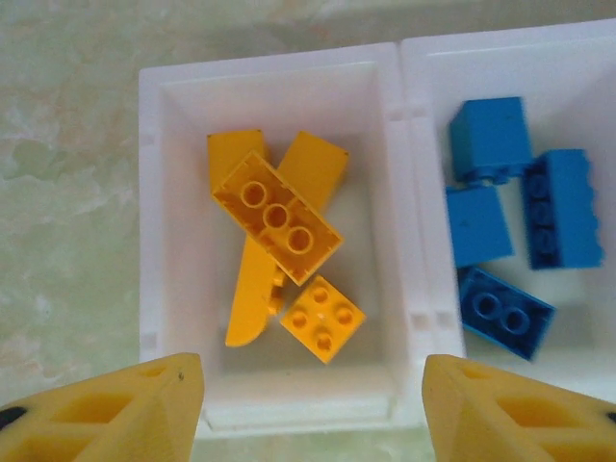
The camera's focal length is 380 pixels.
The blue bricks lies to the gripper's right.
From where the picture was taken, the blue bricks is about 0.196 m away.
